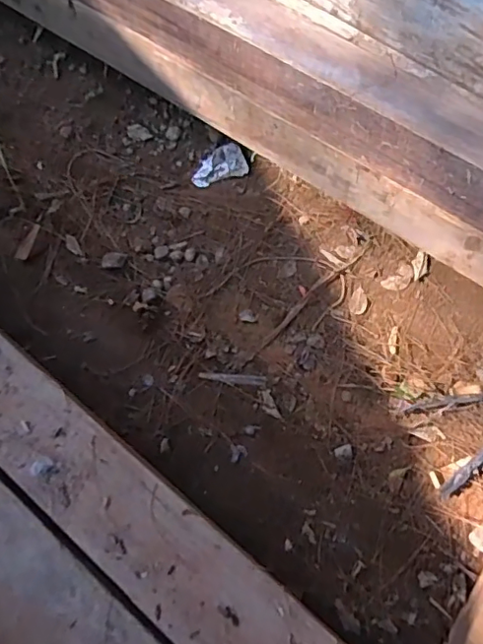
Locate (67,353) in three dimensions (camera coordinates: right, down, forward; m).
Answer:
(-0.242, 0.039, 0.857)

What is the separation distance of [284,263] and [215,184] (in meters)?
0.197

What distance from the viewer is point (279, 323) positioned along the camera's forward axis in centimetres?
84.0

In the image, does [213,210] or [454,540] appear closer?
[454,540]

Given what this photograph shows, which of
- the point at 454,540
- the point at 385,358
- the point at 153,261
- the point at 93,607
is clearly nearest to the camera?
the point at 93,607

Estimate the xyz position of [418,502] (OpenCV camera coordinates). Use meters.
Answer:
(0.235, 0.234, 0.727)

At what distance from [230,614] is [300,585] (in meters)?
0.163

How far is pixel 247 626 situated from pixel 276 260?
0.506 m

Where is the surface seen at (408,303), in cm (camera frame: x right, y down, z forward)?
(26.0, -3.0, 83.2)

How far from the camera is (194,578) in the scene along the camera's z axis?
587mm

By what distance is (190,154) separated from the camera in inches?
38.87

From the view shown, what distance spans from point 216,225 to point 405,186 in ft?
1.083

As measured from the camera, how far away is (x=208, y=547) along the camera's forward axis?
0.598 metres

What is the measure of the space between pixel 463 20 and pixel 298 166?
31.8 cm

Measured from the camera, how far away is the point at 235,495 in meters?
0.752

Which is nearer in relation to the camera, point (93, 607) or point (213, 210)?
point (93, 607)

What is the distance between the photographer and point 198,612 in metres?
0.575

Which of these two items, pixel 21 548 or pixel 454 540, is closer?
pixel 21 548

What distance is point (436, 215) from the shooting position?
28.35 inches

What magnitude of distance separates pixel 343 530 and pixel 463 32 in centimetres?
64.4

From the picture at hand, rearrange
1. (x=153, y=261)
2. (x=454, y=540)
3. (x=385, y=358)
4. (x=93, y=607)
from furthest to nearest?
1. (x=153, y=261)
2. (x=385, y=358)
3. (x=454, y=540)
4. (x=93, y=607)

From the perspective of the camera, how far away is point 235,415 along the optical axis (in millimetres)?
804

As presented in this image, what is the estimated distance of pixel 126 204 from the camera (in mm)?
953
